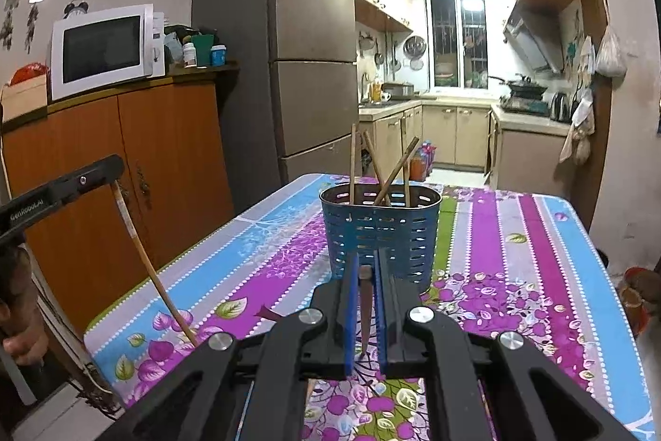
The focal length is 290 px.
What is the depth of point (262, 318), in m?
0.351
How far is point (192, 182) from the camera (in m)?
0.920
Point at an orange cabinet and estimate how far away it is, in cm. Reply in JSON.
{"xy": [143, 180], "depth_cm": 72.4}
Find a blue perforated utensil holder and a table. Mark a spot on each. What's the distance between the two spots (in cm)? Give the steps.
Blue perforated utensil holder: pixel (381, 237), depth ≈ 35.4 cm
Table: pixel (544, 256), depth ≈ 43.9 cm
Offset across the image ≈ 30.6 cm
Depth offset = 43.9 − 35.4 = 8.5 cm
Straight-line distance = √(offset across the image² + depth offset²) = √(30.6² + 8.5²) = 31.8 cm
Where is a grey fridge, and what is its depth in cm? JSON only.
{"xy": [294, 66], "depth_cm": 97.9}
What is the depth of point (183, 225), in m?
0.891
